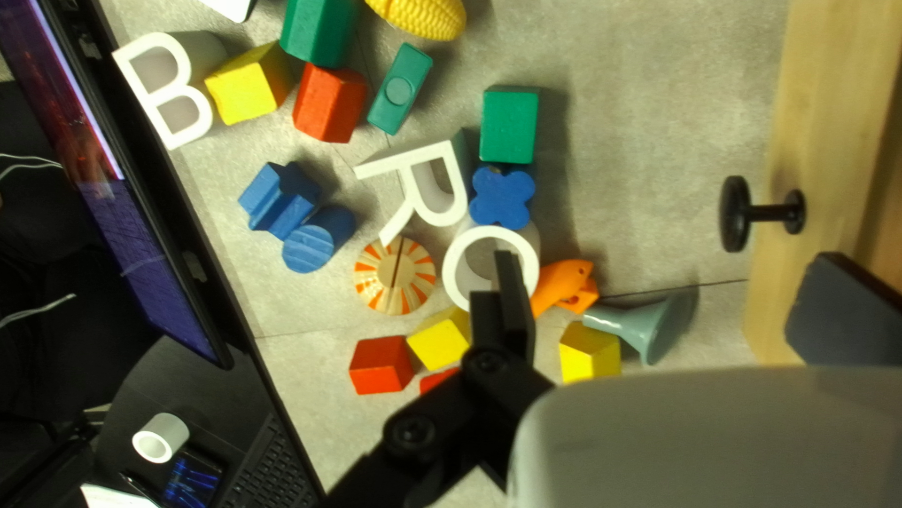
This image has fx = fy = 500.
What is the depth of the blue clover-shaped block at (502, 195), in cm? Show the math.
True size ≈ 3.2 cm
Endpoints: (499, 223), (505, 170)
Size in pixels = √((505 − 499)² + (223 − 170)²) = 53 px
Distance from the camera = focal length × true size ÷ size in pixels = 500 × 3.2 ÷ 53 = 30.2 cm
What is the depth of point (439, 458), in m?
0.10
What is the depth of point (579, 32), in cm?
29.0
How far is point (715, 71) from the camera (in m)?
0.29
